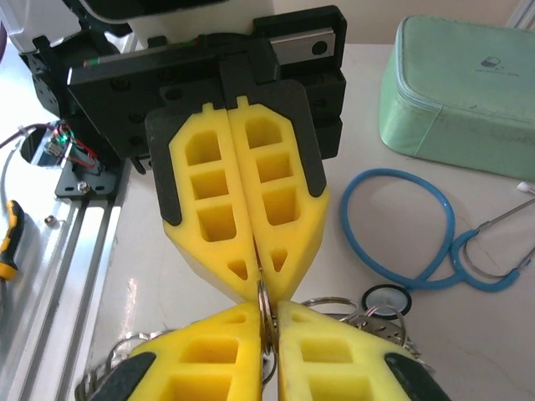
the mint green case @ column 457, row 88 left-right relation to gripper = right
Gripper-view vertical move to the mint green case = up
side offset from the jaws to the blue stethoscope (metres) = right: 0.204
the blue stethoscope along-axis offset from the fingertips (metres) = 0.238
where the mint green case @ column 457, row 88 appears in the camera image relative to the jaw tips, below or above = above
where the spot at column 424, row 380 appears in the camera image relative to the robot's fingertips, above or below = below
